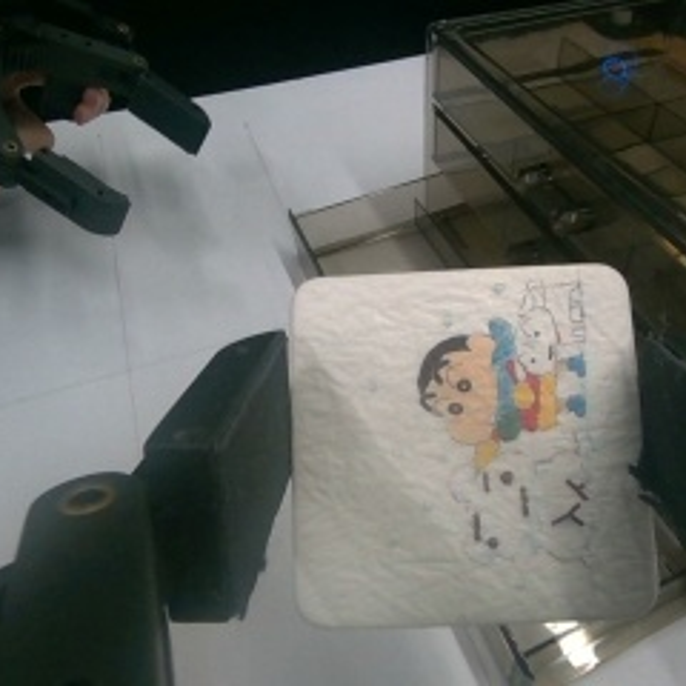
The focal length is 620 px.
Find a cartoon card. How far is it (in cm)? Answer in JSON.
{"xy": [473, 518], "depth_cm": 9.5}
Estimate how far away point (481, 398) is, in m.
0.10
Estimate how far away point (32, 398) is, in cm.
26.3
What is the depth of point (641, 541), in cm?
9.3
